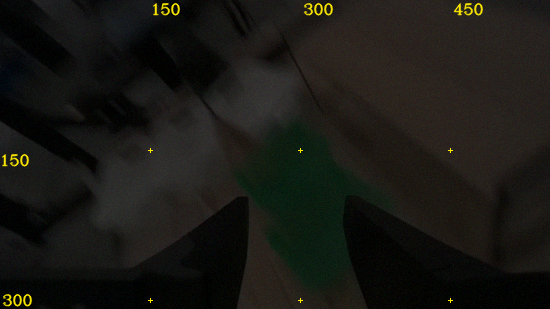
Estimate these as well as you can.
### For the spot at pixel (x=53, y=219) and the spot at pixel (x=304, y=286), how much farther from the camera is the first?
42.6 cm

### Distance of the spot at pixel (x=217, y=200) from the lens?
59.4 cm

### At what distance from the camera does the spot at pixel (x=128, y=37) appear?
101.8 cm

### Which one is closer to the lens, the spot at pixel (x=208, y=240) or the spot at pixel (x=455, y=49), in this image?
The spot at pixel (x=208, y=240)

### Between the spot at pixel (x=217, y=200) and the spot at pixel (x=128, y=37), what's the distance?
74.7 cm

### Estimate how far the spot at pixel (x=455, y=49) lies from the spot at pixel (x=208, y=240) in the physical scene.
40.5 cm

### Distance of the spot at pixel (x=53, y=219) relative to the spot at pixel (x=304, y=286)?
76.5 cm

